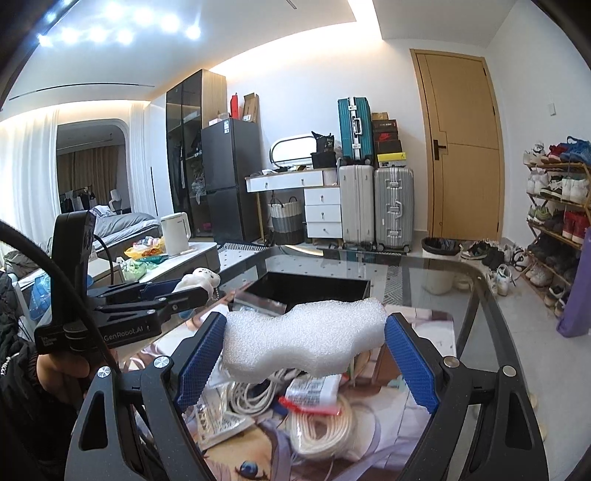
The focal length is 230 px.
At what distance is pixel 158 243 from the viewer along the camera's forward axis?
3.774ft

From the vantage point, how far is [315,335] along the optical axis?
107 millimetres

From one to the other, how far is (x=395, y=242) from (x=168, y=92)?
3.529 meters

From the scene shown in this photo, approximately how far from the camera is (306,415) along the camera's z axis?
17.6 cm

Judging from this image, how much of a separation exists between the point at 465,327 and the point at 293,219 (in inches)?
80.06

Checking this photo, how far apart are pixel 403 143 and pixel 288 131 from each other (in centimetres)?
126.4

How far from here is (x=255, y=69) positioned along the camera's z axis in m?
2.106

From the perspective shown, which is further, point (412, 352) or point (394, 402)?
point (394, 402)

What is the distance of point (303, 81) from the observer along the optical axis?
201.2 cm

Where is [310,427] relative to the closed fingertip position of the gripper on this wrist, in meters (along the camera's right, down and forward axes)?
(0.002, 0.120, 0.036)

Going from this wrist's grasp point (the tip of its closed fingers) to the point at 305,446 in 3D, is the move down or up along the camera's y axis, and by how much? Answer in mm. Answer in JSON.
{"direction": "down", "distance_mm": 123}

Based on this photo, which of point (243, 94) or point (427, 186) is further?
point (243, 94)

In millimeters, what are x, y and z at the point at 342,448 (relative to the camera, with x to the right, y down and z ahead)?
(32, 168, 144)

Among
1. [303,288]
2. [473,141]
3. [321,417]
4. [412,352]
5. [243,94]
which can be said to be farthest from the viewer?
[243,94]

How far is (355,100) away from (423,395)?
210.8cm

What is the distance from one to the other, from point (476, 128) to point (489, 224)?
1036 millimetres

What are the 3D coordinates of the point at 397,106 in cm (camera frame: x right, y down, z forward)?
(92.2, -152.8, 179.8)

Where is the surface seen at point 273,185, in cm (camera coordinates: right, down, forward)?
(-32.4, -69.1, 212.1)

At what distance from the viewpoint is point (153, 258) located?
1.038 m

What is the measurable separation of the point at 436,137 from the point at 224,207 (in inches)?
94.10

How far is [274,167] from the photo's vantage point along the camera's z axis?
2434mm

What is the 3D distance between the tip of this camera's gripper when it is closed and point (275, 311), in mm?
127

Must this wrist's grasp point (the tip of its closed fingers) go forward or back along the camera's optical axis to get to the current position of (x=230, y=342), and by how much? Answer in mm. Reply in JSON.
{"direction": "back", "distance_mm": 28}

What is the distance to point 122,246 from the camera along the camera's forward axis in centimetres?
134.3

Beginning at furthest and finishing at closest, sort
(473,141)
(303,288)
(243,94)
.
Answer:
1. (243,94)
2. (473,141)
3. (303,288)

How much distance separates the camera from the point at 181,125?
229.2 centimetres

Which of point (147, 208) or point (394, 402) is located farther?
point (147, 208)
